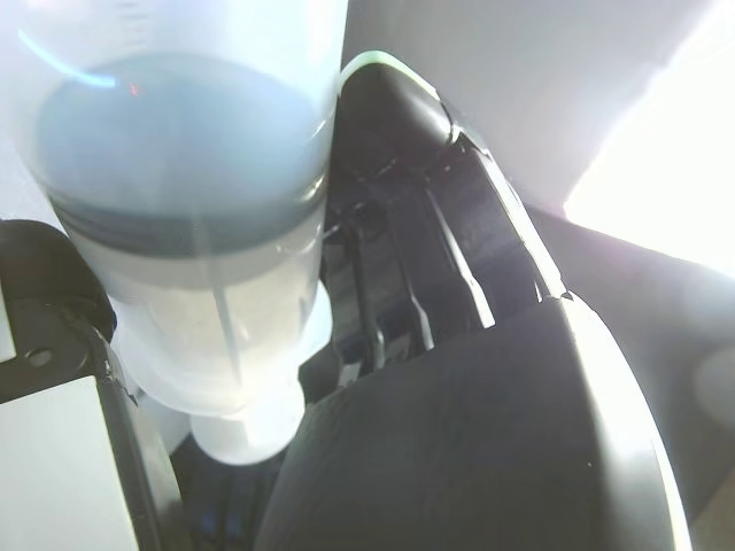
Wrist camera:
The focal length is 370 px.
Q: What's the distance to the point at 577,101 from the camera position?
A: It's about 45.1cm away.
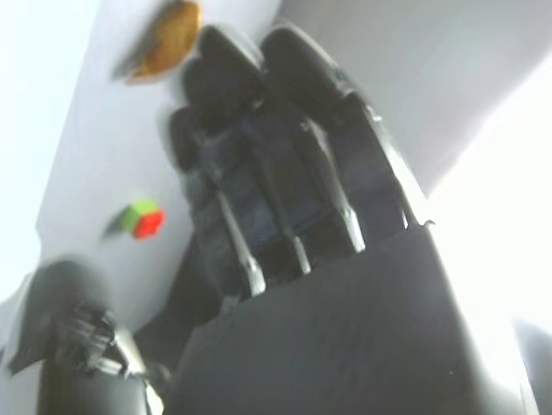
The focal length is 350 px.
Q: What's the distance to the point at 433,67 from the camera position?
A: It's about 48.2cm away.
